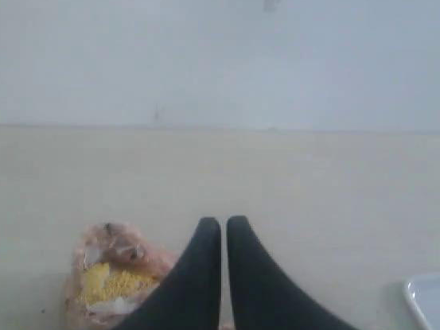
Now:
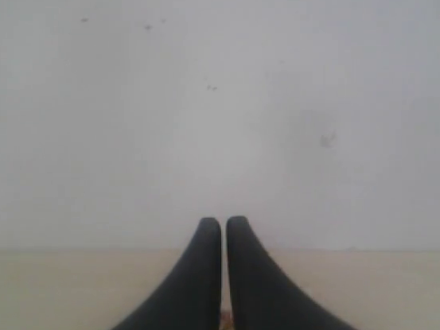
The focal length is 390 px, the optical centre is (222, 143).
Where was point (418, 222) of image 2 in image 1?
[351, 107]
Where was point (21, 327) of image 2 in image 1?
out of view
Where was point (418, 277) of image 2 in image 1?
[340, 163]
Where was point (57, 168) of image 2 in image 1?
out of view
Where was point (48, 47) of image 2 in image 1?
out of view
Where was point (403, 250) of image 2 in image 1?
[330, 134]
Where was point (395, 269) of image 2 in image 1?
[320, 154]
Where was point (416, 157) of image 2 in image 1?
[367, 38]
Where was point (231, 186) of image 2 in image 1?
[150, 59]
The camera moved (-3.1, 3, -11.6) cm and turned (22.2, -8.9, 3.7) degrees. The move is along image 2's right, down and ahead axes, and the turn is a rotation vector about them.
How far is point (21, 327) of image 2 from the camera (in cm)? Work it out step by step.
Same point in image 1: out of view, so can't triangulate
Estimated depth ≈ 51.8 cm
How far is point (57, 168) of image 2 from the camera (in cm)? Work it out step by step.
Same point in image 1: out of view, so can't triangulate
Estimated depth ≈ 64.4 cm
